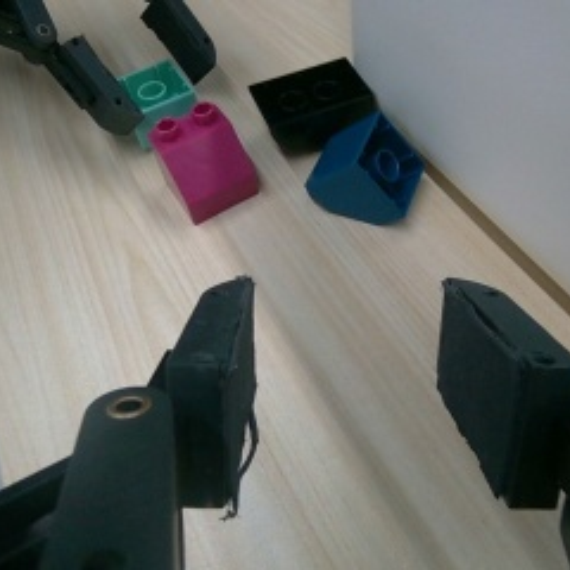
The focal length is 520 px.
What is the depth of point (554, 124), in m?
0.15
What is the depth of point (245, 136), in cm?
24.7
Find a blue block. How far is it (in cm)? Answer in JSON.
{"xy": [362, 184], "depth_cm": 19.5}
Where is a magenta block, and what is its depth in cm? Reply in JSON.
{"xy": [205, 160], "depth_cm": 20.8}
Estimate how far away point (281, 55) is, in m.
0.28
